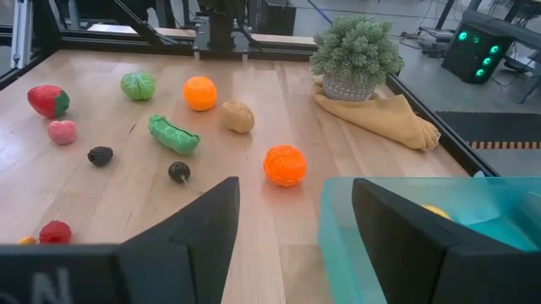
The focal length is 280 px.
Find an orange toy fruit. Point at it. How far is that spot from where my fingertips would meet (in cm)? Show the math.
Where the fingertips would meet: at (296, 196), depth: about 10.9 cm
Orange toy fruit: at (284, 163), depth: about 32.1 cm
Forward = object depth - fingertip depth = 32.1 - 10.9 = 21.2 cm
Right of the fingertips: about 0.7 cm
Down from the fingertips: about -0.2 cm
Total distance = sqrt(forward^2 + right^2 + down^2) = sqrt(21.2^2 + 0.7^2 + (-0.2)^2) = 21.2 cm
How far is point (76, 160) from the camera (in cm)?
34.1
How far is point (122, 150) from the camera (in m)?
0.361
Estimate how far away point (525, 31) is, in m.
2.564
